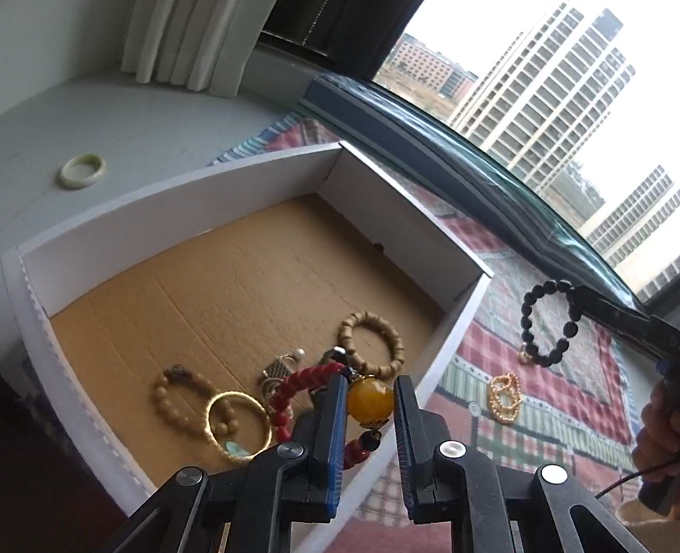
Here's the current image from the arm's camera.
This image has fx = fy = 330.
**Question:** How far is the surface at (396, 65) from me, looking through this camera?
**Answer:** 755 millimetres

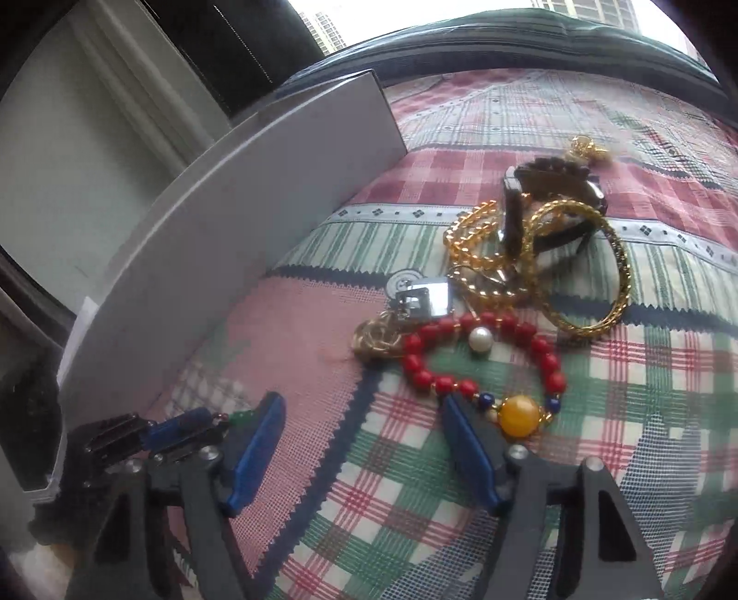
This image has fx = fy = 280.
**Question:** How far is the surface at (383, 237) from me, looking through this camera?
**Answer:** 194 millimetres

